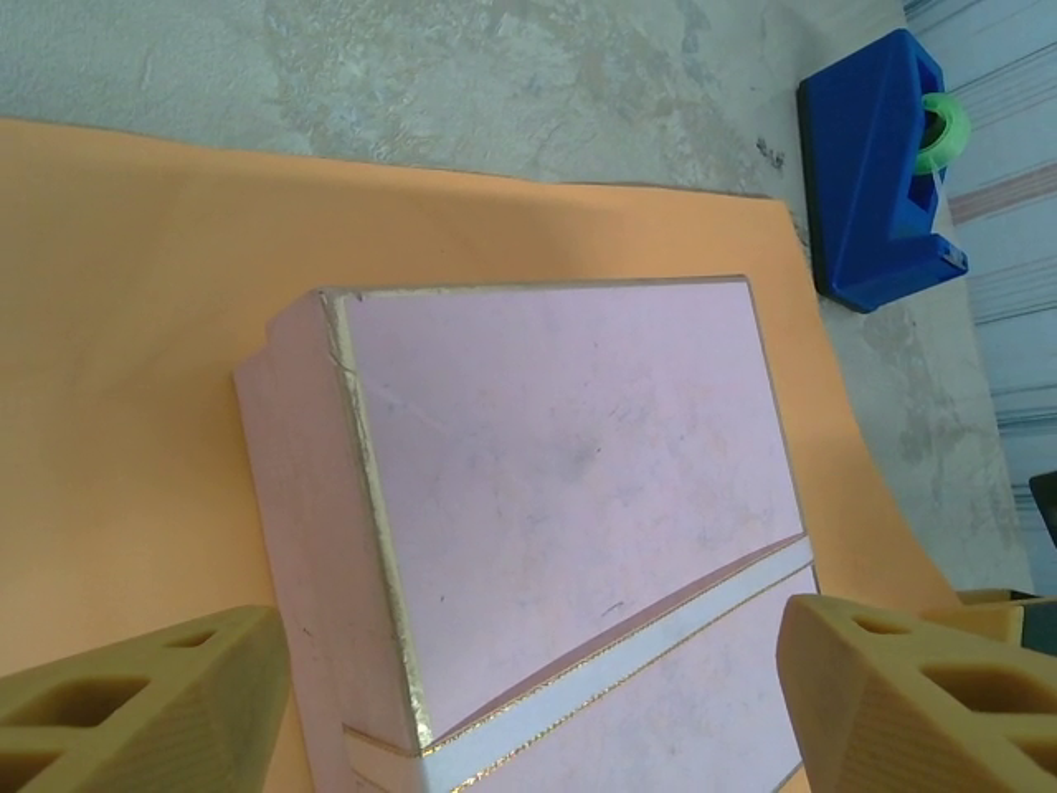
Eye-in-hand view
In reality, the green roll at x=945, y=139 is 0.024 metres wide.
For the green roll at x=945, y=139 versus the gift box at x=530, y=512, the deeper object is the green roll.
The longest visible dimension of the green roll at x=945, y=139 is 0.043 metres.
